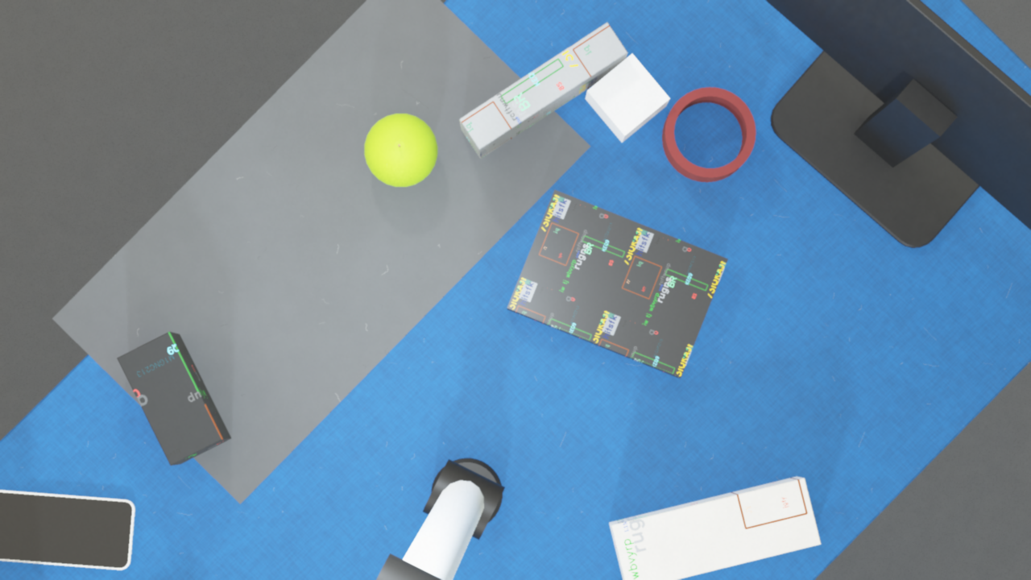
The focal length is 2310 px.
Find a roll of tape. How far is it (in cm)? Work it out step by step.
Position in the image: (733, 108)
Edges: (674, 168), (741, 100)
Apparent size = sqrt((741 - 674)^2 + (168 - 100)^2) = 95 px
Physical size ≈ 10.0 cm
Depth = focal length * physical size / apparent size = 2310 * 10.0 / 95 = 243.2 cm
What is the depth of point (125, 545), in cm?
242.7
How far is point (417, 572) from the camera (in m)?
1.733
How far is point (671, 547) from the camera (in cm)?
236.8
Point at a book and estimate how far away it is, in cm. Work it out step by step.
Position in the image: (617, 283)
Edges: (531, 249), (704, 318)
Apparent size = sqrt((704 - 531)^2 + (318 - 249)^2) = 186 px
Physical size ≈ 19.5 cm
Depth = focal length * physical size / apparent size = 2310 * 19.5 / 186 = 242.2 cm
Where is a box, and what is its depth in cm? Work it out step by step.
Position in the image: (543, 90)
Edges: (468, 140), (619, 41)
Apparent size = sqrt((619 - 468)^2 + (140 - 41)^2) = 181 px
Physical size ≈ 18.7 cm
Depth = focal length * physical size / apparent size = 2310 * 18.7 / 181 = 238.7 cm
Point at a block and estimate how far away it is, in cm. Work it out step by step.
Position in the image: (627, 97)
Edges: (602, 119), (651, 77)
Apparent size = sqrt((651 - 602)^2 + (119 - 77)^2) = 65 px
Physical size ≈ 6.7 cm
Depth = focal length * physical size / apparent size = 2310 * 6.7 / 65 = 238.1 cm
